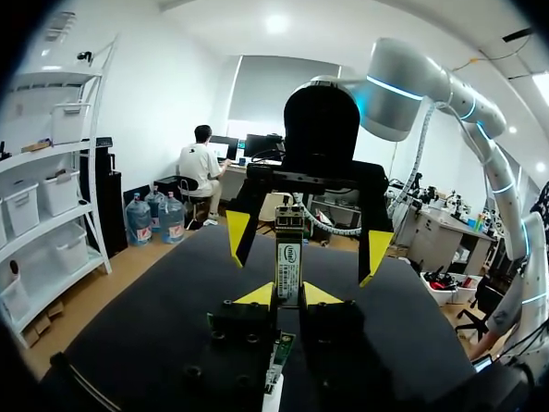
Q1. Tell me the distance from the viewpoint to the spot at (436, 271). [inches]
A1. 50.8 in.

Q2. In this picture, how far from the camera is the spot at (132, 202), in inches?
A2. 59.4 in.

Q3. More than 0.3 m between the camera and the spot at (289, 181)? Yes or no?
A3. No.

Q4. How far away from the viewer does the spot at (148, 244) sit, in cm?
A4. 158.5 cm.

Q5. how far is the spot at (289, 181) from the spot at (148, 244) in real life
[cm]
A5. 192.2 cm.

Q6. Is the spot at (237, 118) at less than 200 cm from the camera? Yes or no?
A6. No.

